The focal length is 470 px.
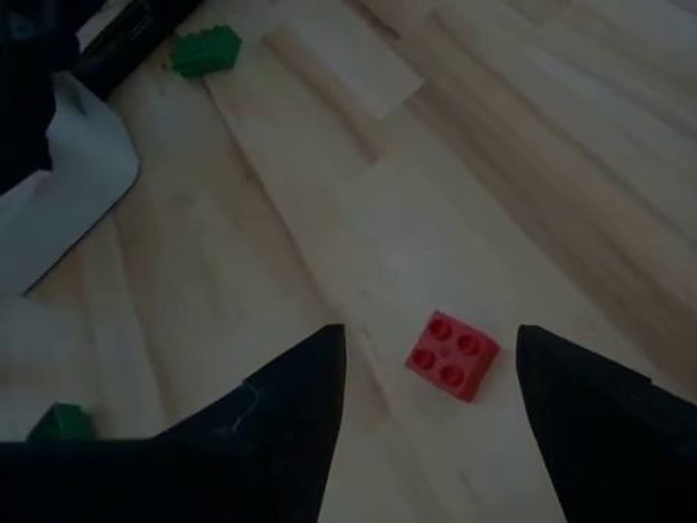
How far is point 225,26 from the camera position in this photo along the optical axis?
42.9 centimetres

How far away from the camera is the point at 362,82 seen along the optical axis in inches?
13.44

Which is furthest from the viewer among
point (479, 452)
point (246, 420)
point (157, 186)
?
point (157, 186)

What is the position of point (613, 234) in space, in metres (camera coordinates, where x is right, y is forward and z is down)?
(0.128, 0.215, -0.013)

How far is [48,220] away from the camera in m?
0.422

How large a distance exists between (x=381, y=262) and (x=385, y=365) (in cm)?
6.1

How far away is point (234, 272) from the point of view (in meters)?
0.338

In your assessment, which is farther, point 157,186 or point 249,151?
point 157,186

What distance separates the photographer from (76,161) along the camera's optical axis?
1.322ft

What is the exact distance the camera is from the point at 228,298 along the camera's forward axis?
1.087 feet

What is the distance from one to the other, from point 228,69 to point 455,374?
35.5cm

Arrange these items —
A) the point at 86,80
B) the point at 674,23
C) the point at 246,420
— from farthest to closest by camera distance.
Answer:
the point at 86,80 > the point at 674,23 > the point at 246,420

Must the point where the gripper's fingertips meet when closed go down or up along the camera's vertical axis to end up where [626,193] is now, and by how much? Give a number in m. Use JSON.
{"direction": "up", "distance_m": 0.052}

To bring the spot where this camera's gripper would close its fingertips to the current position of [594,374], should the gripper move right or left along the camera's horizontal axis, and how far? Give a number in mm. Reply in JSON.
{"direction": "right", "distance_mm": 21}

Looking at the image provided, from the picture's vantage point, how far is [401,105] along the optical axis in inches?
12.37

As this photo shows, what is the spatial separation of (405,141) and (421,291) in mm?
103

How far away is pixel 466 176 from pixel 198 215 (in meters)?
0.218

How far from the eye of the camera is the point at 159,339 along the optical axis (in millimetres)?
352

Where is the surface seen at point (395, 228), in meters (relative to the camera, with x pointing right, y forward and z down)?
(0.029, 0.281, -0.019)

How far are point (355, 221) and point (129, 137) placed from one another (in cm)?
29.8

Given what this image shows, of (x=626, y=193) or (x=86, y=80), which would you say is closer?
(x=626, y=193)

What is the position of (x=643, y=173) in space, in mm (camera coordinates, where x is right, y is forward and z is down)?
(145, 218, -43)

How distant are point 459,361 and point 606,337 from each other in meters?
0.067

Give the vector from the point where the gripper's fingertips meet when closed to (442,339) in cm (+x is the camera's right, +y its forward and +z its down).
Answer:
(2.4, 11.5, 1.8)

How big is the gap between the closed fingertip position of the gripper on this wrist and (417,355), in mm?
118

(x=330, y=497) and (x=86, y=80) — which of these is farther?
(x=86, y=80)

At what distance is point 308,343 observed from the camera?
0.095m
